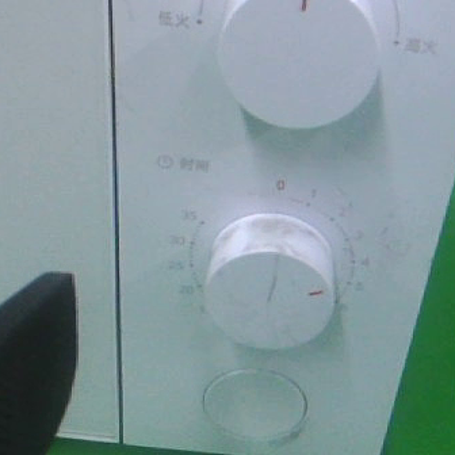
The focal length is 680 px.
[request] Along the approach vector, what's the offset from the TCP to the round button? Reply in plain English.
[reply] 82mm from the fingertips.
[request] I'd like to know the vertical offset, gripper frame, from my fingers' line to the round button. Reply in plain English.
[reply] I'd say 91mm down.
